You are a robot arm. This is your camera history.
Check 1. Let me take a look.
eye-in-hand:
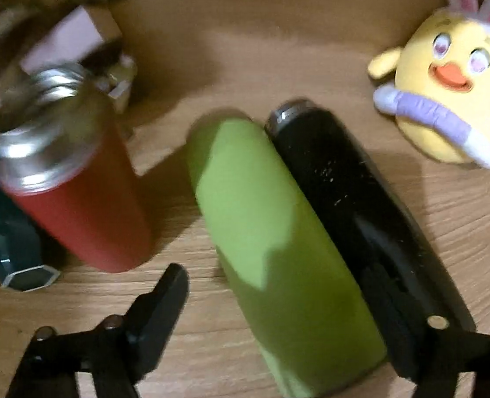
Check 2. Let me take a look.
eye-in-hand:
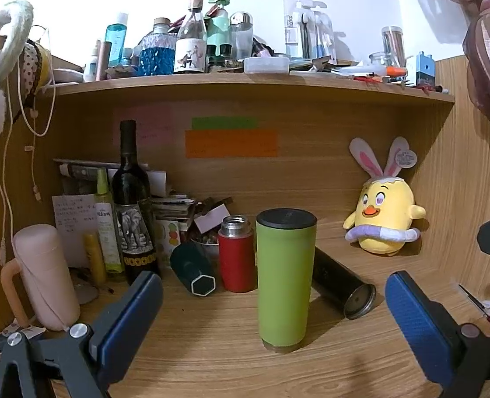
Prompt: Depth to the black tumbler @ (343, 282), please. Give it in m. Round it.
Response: 0.37 m.

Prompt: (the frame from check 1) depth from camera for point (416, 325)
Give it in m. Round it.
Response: 0.06 m.

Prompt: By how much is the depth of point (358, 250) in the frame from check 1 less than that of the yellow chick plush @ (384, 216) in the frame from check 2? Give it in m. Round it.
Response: 0.38 m.

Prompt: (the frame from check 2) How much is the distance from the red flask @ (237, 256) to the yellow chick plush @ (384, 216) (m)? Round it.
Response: 0.32 m.

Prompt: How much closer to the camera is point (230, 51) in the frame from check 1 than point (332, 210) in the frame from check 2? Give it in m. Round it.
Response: 0.40 m.

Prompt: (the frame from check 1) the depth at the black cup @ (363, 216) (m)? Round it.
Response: 0.14 m.

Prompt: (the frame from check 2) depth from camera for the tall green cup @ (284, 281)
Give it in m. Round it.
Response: 0.27 m.

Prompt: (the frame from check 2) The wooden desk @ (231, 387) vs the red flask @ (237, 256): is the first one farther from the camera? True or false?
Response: False.

